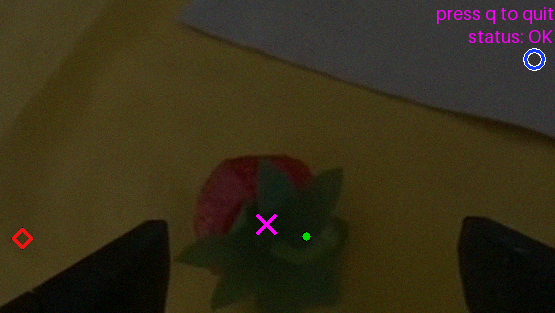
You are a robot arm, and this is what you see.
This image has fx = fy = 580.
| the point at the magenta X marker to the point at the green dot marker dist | 0.010 meters |
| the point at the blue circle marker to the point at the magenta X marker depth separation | 0.024 meters |
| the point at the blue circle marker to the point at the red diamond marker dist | 0.152 meters |
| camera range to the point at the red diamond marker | 0.171 meters |
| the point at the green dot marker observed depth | 0.127 meters |
